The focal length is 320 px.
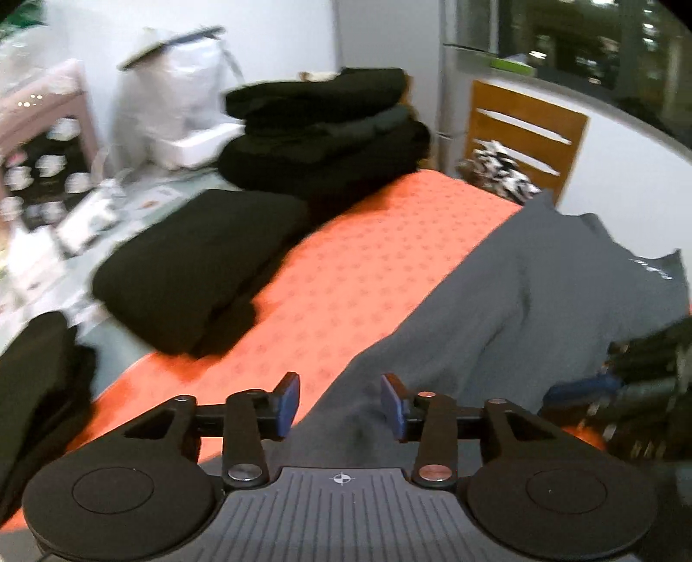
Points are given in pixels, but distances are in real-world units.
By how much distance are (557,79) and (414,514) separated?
1.859 meters

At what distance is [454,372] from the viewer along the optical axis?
0.740 feet

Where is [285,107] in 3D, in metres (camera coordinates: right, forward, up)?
(-0.070, 0.342, 0.238)

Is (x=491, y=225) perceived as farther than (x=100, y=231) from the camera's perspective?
No

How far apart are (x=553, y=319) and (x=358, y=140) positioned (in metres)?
0.283

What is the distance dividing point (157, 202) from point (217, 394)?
44.8 cm

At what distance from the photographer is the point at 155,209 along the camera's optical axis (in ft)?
1.612

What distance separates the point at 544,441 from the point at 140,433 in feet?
0.352

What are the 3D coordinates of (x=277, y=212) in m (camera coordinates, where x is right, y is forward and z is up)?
(-0.068, 0.322, 0.093)

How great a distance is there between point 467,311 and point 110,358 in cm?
34.6

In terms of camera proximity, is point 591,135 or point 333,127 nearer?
point 333,127

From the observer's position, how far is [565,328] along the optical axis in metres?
0.246

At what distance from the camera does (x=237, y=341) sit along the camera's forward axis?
271 mm

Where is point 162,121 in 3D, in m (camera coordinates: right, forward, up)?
(-0.371, 0.518, 0.371)

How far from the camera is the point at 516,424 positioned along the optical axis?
0.080 m

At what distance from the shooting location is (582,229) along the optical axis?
1.162 feet

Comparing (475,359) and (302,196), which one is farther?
(302,196)

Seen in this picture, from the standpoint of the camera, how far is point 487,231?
1.236 feet

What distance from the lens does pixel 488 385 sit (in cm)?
21.7

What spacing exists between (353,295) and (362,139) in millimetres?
187

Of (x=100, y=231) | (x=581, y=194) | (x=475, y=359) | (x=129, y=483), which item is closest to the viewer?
(x=129, y=483)

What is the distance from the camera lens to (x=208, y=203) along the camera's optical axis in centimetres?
34.8

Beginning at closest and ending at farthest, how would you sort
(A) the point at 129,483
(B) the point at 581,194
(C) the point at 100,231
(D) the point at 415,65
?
(A) the point at 129,483 → (C) the point at 100,231 → (D) the point at 415,65 → (B) the point at 581,194
